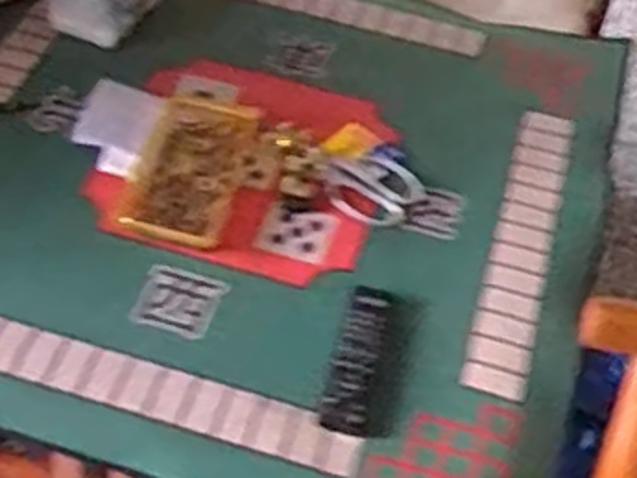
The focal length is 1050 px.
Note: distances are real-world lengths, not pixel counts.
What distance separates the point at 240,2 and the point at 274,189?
27.7 centimetres

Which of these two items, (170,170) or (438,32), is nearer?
(170,170)

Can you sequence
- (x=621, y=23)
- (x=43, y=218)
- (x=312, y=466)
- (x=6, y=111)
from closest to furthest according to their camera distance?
(x=312, y=466) < (x=43, y=218) < (x=6, y=111) < (x=621, y=23)

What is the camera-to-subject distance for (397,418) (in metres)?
0.952

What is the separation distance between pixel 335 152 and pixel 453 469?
0.381m

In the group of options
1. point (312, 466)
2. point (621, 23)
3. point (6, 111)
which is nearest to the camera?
point (312, 466)

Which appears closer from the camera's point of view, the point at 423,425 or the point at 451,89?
the point at 423,425

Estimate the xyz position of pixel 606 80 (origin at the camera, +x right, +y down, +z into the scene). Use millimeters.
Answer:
(346, -191, 1264)

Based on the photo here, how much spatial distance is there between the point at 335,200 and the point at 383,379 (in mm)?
231

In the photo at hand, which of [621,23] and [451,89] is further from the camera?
[621,23]

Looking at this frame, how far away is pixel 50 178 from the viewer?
1.124 metres

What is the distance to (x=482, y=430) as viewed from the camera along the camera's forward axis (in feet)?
3.169

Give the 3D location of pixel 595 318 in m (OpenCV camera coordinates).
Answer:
(0.242, 0.069, 0.919)

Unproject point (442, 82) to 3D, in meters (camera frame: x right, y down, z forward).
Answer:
(0.149, -0.189, 1.261)

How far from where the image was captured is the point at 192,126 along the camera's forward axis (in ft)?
3.756

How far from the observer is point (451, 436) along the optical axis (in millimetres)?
953

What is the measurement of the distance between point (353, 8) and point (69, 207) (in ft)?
1.611

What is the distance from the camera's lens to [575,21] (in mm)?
1734

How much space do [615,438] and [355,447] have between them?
0.757 ft

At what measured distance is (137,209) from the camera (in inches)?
42.23

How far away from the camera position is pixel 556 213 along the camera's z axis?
1.146 metres

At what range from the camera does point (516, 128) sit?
122.1 centimetres

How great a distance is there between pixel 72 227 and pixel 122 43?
0.275 metres
